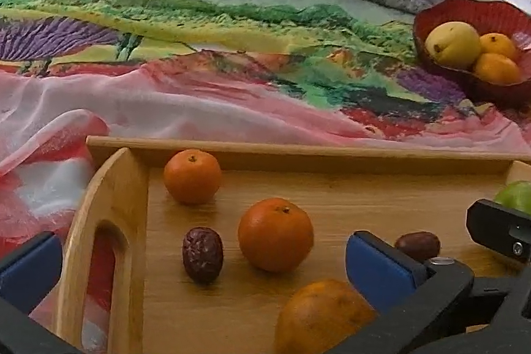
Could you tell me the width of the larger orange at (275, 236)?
around 4.0 cm

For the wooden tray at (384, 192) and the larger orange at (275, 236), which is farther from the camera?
the wooden tray

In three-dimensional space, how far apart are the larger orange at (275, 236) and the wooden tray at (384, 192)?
around 11.9 cm

